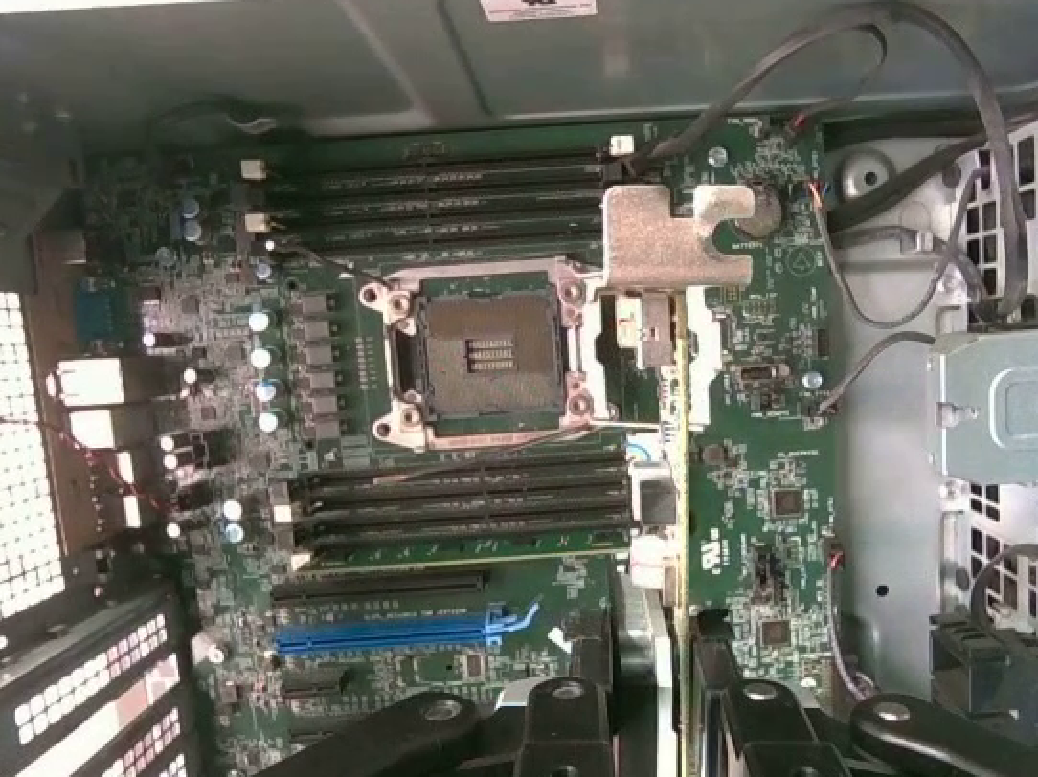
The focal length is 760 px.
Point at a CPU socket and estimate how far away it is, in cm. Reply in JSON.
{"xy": [491, 349], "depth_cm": 31.2}
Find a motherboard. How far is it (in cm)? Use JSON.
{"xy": [406, 429], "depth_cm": 31.2}
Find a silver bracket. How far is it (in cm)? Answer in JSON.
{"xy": [1031, 402], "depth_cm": 24.2}
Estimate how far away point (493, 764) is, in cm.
9.7
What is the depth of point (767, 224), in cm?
30.7
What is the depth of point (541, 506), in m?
0.32
